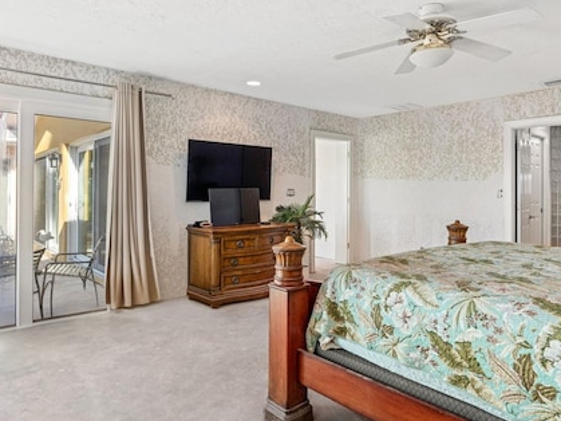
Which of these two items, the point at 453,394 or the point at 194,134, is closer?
the point at 453,394

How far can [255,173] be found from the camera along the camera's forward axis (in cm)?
541

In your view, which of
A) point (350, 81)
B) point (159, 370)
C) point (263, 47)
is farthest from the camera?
point (350, 81)

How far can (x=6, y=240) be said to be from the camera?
3759 millimetres

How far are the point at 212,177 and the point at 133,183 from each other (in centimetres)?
101

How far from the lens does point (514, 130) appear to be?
516cm

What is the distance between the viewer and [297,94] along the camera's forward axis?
5.24 meters

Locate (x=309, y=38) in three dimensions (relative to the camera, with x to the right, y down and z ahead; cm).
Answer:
(23, -136, 328)

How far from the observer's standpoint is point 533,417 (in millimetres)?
1440

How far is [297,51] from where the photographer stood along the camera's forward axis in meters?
3.60

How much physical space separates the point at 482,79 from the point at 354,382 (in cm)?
376

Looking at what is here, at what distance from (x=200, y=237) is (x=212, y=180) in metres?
0.75

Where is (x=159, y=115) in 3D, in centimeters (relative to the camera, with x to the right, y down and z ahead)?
(-132, -104, 461)

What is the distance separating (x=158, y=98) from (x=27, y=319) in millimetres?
2508

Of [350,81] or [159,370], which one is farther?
[350,81]

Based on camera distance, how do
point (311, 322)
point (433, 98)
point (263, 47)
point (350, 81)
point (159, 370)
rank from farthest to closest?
1. point (433, 98)
2. point (350, 81)
3. point (263, 47)
4. point (159, 370)
5. point (311, 322)

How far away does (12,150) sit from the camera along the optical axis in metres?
3.73

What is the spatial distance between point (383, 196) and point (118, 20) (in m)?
4.71

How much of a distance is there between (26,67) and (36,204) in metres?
1.22

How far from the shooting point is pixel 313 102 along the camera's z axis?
571 centimetres

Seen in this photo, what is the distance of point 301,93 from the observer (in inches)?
203

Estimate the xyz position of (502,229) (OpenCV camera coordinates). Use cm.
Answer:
(275, 23, 524)
